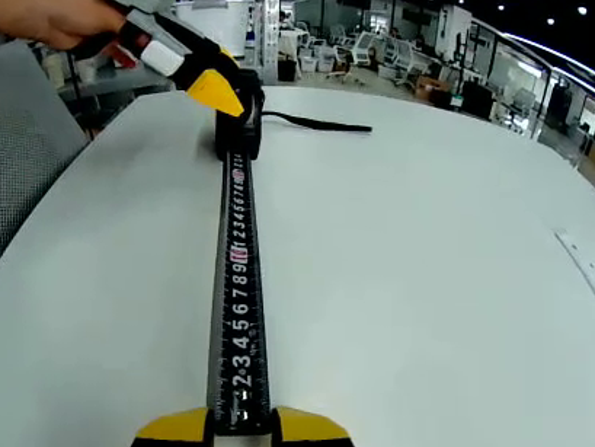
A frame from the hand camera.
camera depth of the blade at (237, 270) = 0.17 meters
viewer distance to the case at (237, 139) = 0.29 meters
distance the spot at (437, 313) to the blade at (237, 270) = 0.13 meters
the spot at (380, 440) z-depth = 0.11 meters
shallower of the spot at (140, 415) and the spot at (437, 313) = The spot at (140, 415)
